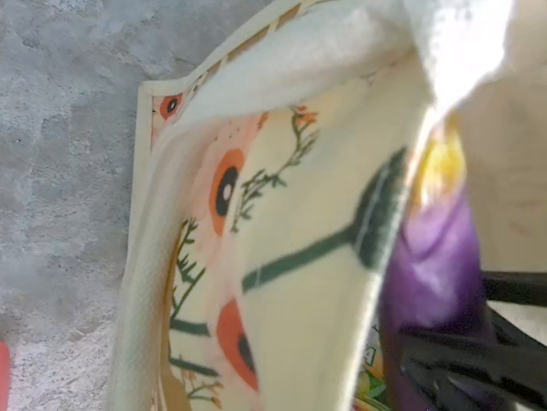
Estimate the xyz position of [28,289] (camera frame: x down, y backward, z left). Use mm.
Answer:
(50, -304, 160)

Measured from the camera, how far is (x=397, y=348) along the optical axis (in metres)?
0.16

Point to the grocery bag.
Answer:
(295, 196)

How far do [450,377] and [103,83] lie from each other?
0.32 m

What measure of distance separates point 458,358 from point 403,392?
0.03 metres

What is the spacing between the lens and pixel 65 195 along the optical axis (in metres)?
0.33

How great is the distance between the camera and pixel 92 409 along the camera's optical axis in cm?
30.4

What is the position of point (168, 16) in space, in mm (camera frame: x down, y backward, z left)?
(-159, -407, 95)

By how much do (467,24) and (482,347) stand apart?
0.331ft

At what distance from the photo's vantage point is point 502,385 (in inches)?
5.22

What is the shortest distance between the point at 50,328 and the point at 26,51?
0.19 m

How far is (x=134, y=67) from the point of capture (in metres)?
0.38

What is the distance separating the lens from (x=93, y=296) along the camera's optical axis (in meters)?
0.32

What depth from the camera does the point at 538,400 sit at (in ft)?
0.41

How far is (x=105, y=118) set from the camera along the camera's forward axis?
35.7 centimetres
